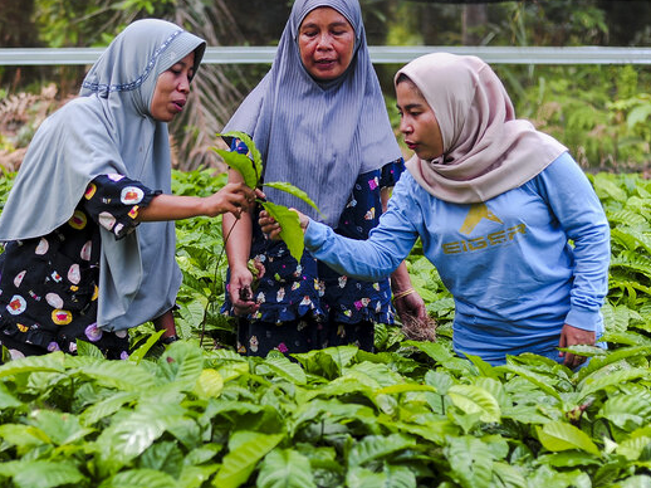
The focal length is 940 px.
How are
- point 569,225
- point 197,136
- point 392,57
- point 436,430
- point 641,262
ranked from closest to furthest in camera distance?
1. point 436,430
2. point 569,225
3. point 641,262
4. point 392,57
5. point 197,136

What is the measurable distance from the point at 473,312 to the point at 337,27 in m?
0.99

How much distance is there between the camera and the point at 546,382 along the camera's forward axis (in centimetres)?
228

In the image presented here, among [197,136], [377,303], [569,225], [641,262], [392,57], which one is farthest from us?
[197,136]

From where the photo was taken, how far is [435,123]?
265 cm

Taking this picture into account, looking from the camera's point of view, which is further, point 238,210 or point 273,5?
point 273,5

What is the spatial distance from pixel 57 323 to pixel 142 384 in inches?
33.4

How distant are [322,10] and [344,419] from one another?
58.9 inches

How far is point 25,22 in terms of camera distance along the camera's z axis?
873cm

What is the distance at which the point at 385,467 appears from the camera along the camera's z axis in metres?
1.80

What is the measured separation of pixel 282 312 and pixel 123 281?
0.54m

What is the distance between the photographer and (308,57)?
3018 millimetres

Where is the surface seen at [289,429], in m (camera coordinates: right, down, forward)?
(-0.07, 0.37, 1.87)

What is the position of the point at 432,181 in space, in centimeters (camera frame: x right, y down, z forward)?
(31, -18, 275)

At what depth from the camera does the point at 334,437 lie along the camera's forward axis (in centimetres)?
191

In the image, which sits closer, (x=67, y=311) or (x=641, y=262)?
(x=67, y=311)

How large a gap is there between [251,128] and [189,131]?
5.27m

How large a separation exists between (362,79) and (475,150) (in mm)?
599

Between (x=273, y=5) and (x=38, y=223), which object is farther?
(x=273, y=5)

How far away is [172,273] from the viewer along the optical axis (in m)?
3.08

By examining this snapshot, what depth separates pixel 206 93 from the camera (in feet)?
26.5

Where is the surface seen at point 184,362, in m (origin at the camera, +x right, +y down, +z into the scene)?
(-0.33, 0.28, 2.21)

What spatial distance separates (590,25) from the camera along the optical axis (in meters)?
9.39
